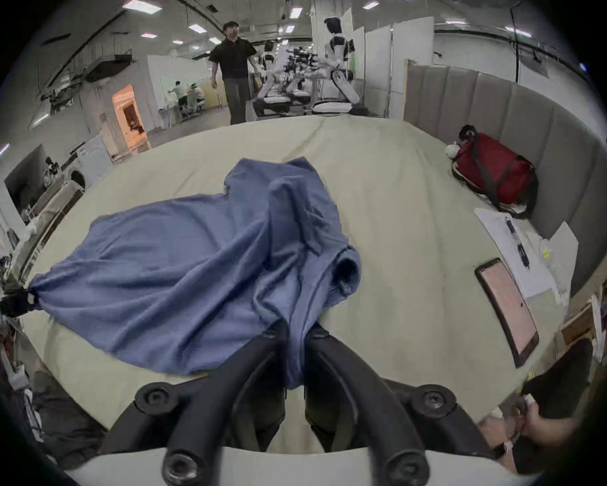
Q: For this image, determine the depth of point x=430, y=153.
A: 46.0 cm
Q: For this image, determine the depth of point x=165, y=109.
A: 411.8 cm
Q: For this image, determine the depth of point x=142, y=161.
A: 64.0 cm
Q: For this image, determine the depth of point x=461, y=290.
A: 17.6 cm
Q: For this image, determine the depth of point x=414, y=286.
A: 18.8 cm
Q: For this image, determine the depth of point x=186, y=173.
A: 42.1 cm
